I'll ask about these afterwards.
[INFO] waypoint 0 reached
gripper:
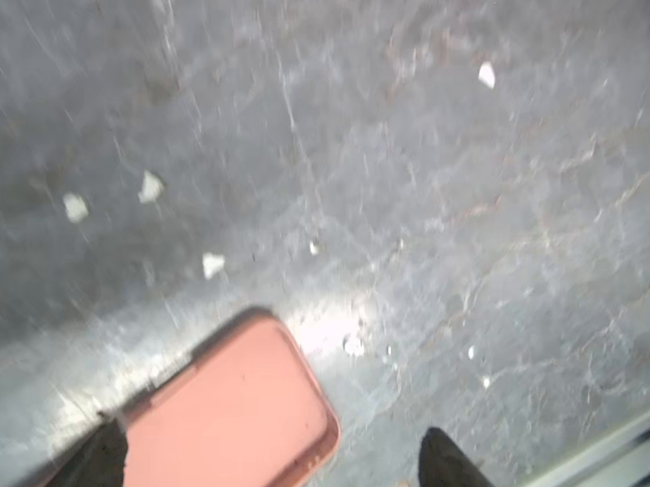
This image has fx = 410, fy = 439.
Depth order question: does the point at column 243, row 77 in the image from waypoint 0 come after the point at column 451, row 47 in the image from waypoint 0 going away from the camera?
no

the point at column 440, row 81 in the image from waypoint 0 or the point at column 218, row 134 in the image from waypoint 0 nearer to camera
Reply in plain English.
Measured from the camera, the closer of the point at column 440, row 81 in the image from waypoint 0 and the point at column 218, row 134 in the image from waypoint 0 is the point at column 218, row 134 in the image from waypoint 0.

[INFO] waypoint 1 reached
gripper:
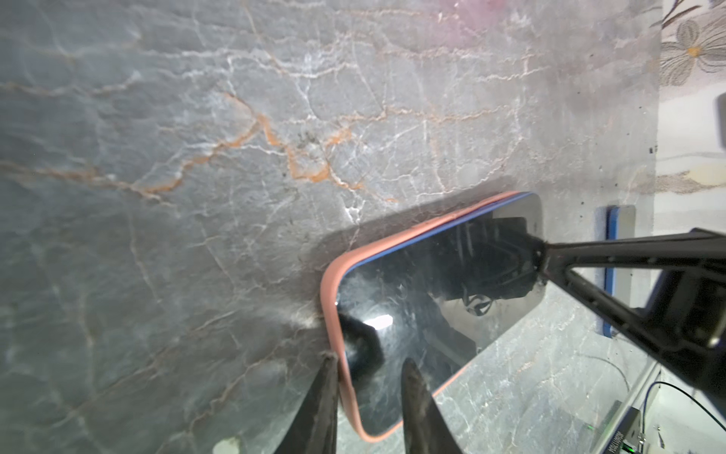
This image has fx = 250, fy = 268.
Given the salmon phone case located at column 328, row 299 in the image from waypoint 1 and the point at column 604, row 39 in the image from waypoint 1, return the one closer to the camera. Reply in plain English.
Checking the salmon phone case located at column 328, row 299 in the image from waypoint 1 against the point at column 604, row 39 in the image from waypoint 1, the one with less depth is the salmon phone case located at column 328, row 299 in the image from waypoint 1.

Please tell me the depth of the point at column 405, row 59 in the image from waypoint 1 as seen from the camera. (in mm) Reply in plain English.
The point at column 405, row 59 in the image from waypoint 1 is at a depth of 118 millimeters.

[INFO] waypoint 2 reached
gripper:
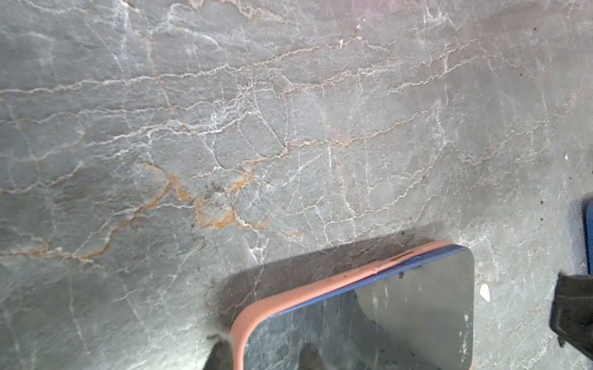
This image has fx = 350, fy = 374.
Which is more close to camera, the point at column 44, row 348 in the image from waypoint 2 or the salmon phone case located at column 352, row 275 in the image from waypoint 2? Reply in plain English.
Between the point at column 44, row 348 in the image from waypoint 2 and the salmon phone case located at column 352, row 275 in the image from waypoint 2, the one that comes first in depth is the point at column 44, row 348 in the image from waypoint 2.

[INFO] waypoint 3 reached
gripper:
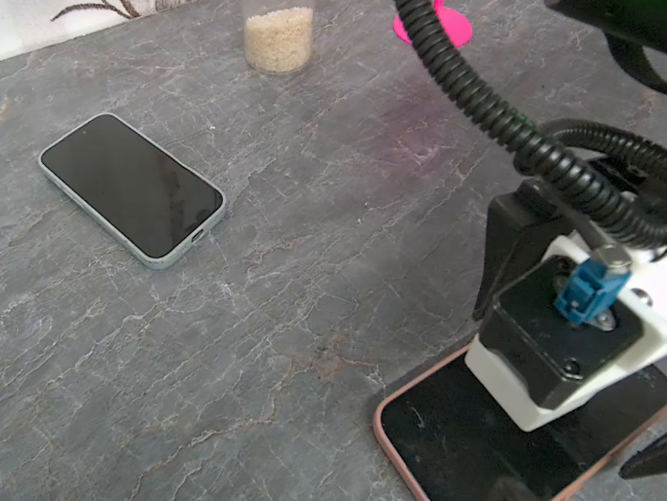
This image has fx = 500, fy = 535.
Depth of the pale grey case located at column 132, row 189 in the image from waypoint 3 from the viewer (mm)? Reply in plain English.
The z-distance from the camera to the pale grey case located at column 132, row 189 in the image from waypoint 3 is 341 millimeters.

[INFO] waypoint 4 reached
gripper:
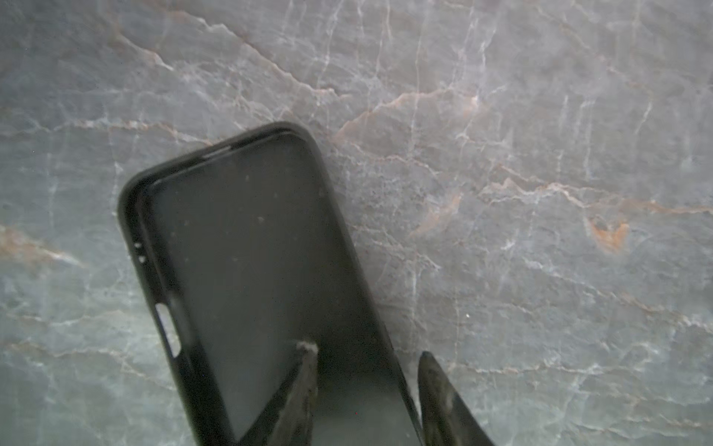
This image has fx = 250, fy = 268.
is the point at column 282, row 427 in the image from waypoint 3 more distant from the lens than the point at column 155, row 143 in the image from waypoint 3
no

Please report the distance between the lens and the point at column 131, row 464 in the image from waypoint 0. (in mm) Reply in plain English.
The photo places the point at column 131, row 464 in the image from waypoint 0 at a depth of 171 millimeters.

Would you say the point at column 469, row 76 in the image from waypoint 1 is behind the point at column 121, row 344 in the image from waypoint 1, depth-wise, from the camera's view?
yes

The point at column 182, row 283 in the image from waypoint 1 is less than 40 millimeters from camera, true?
no

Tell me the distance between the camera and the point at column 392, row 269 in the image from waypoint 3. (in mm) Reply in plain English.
From where the picture was taken, the point at column 392, row 269 in the image from waypoint 3 is about 338 millimeters away.

